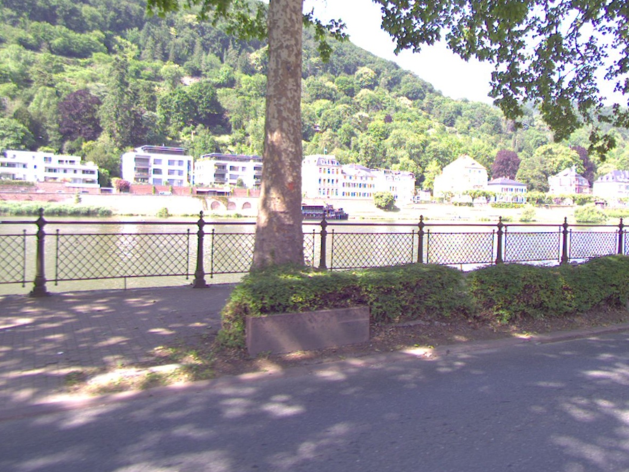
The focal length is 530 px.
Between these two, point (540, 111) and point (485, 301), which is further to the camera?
point (540, 111)

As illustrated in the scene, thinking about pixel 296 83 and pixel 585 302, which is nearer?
pixel 296 83

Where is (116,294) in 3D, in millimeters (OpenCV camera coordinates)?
(-3012, 850, 8180)

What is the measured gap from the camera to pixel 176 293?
8355mm

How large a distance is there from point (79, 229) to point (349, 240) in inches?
201

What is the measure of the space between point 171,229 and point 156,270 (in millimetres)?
719

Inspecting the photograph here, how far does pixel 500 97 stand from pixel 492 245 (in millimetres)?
5429

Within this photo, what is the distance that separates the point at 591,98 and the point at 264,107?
15.4 meters

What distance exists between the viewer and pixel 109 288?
8.63m

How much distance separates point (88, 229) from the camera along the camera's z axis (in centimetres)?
861

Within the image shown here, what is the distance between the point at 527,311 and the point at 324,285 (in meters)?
3.42

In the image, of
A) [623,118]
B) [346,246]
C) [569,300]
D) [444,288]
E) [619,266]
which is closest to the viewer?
[444,288]

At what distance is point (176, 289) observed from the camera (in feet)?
28.4

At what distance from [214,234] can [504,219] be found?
7.51m

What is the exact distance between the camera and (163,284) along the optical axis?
9.06 m

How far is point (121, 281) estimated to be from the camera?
899 cm

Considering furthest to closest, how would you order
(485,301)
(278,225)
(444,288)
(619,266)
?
(619,266), (485,301), (444,288), (278,225)

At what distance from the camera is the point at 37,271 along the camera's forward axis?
8183 millimetres

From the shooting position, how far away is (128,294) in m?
8.29

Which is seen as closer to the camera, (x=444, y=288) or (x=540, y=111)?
(x=444, y=288)

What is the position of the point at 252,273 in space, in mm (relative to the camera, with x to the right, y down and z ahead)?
(-690, 402, 5979)

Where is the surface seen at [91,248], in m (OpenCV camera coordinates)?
(-3.57, 0.18, 8.59)

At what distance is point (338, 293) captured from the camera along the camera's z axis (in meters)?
6.21
